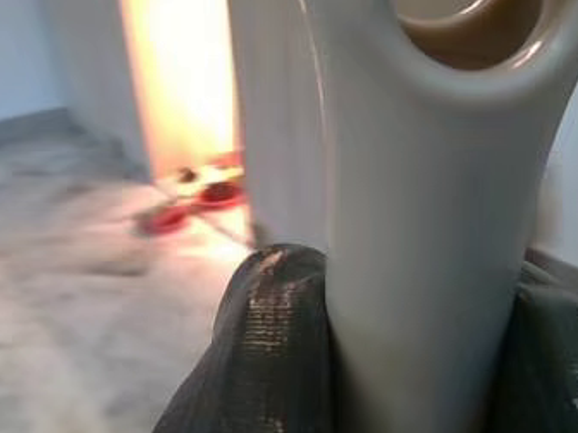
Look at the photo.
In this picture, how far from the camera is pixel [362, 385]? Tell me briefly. Maybe 7.5 cm.
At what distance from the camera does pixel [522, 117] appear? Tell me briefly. 6.1 cm.
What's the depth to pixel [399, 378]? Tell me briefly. I'd estimate 7.2 cm.
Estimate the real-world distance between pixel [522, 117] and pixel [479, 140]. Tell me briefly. ~0.4 cm
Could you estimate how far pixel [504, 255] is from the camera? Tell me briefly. About 6.9 cm.
